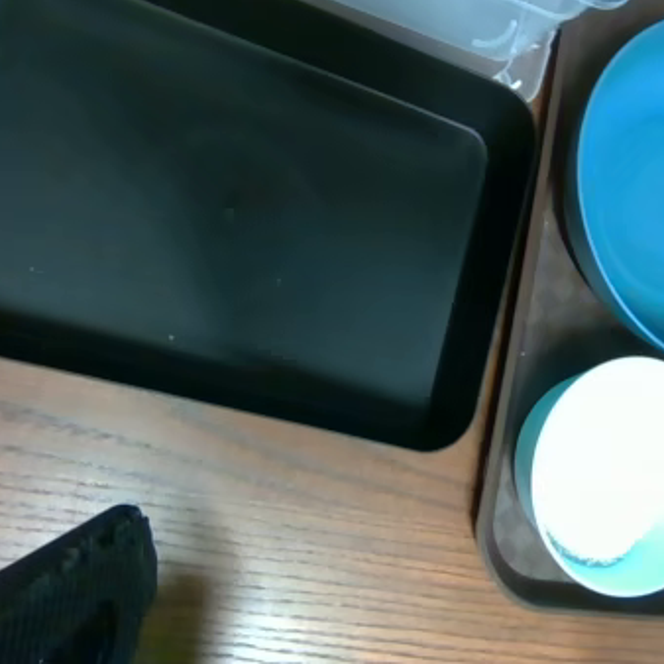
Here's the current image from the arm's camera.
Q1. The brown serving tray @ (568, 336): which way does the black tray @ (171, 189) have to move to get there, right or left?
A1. right

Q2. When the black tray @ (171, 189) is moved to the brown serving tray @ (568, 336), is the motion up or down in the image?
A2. down

